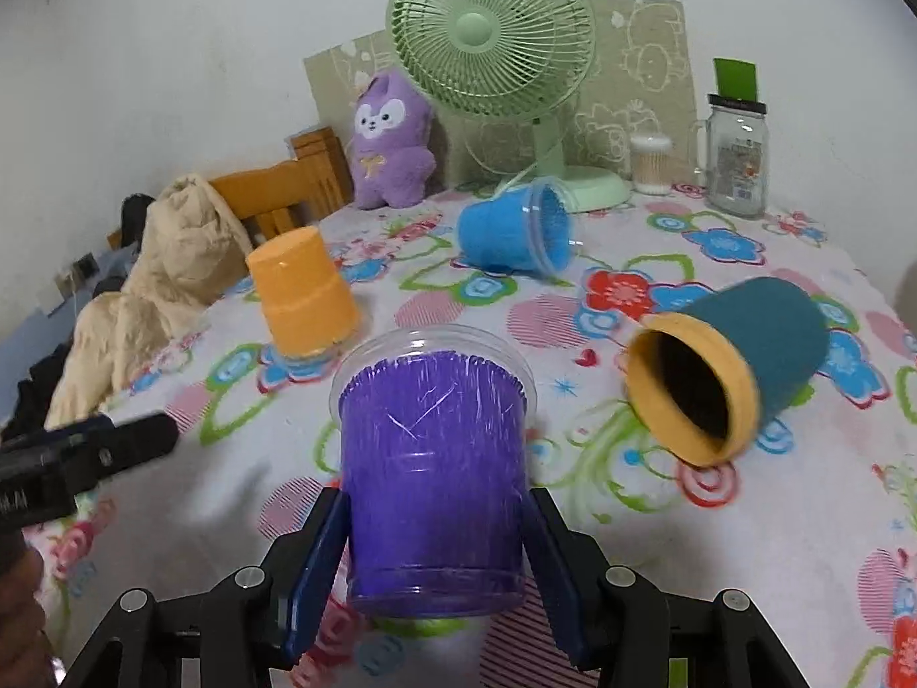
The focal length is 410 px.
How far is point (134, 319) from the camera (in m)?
0.480
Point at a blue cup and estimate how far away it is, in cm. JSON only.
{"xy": [520, 229], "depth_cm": 25.7}
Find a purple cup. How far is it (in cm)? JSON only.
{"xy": [431, 409], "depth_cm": 10.9}
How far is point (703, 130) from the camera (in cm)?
37.7
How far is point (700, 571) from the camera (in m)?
0.114
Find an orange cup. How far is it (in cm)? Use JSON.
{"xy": [310, 310], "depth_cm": 24.5}
